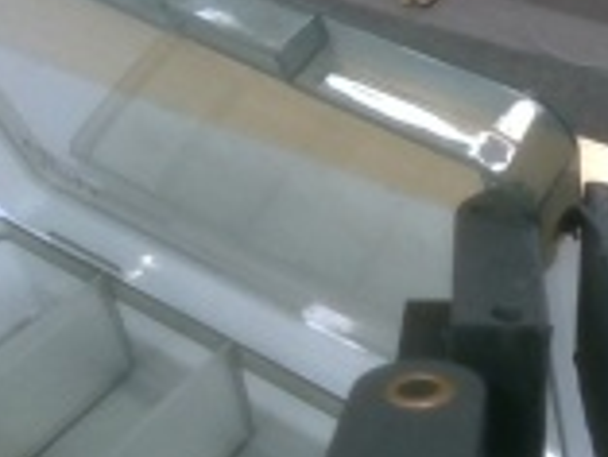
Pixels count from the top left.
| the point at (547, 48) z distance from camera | 66.1 inches. |
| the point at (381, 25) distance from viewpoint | 70.4 inches. |
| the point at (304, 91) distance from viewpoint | 5.1 inches. |
